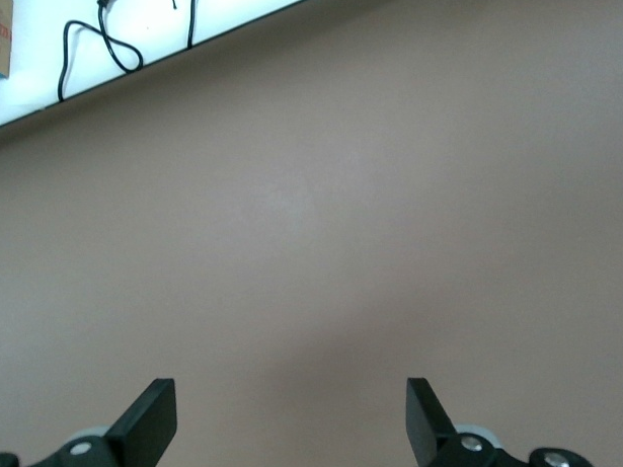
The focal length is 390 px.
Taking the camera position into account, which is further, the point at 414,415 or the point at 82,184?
the point at 82,184

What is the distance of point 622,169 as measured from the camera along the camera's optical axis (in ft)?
1.908

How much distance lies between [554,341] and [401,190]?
324 mm

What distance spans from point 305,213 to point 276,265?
0.092 m

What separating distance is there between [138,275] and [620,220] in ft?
2.426

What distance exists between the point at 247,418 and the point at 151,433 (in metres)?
0.518

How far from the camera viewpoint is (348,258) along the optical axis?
59.6cm

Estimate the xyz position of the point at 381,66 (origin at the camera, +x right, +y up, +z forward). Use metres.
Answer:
(0.107, 0.256, 0.600)

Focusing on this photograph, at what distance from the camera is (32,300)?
2.018 ft

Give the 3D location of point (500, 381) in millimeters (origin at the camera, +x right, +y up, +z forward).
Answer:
(286, -223, 581)

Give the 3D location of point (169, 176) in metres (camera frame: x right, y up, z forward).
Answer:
(-0.219, 0.088, 0.610)

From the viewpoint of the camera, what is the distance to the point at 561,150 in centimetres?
58.6

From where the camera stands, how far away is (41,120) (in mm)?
622

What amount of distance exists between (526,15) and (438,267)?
407 millimetres

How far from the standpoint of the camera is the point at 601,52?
23.09 inches

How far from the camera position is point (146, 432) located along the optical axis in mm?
125

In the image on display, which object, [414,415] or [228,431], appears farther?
[228,431]

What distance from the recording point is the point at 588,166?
22.98 inches

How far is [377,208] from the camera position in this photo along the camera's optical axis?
1.955 ft

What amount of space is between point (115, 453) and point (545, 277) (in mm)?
625
